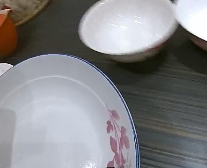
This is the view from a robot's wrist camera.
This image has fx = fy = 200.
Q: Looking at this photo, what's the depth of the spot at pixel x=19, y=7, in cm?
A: 36.9
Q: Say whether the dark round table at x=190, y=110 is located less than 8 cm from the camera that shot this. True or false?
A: false
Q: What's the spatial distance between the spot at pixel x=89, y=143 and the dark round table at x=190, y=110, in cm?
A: 11.6
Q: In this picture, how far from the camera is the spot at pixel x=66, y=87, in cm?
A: 16.7
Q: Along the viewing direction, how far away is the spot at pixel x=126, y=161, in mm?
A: 115
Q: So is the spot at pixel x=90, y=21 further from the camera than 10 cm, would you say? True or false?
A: true
